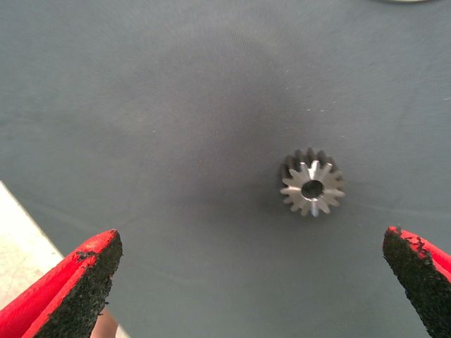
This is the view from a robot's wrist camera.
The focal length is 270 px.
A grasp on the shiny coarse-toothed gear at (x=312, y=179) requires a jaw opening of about 4 cm.
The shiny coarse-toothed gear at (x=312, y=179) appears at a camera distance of 17 cm.
